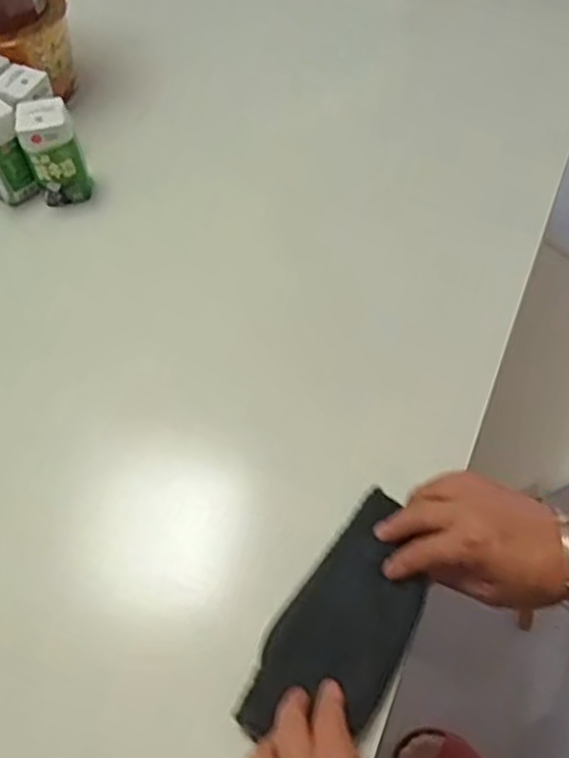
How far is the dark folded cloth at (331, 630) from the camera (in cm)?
52.6
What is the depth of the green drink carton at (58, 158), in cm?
74.9
